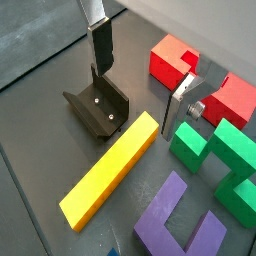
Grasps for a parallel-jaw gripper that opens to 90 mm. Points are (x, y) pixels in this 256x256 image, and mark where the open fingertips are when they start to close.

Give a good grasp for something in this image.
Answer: [[100, 153], [132, 184]]

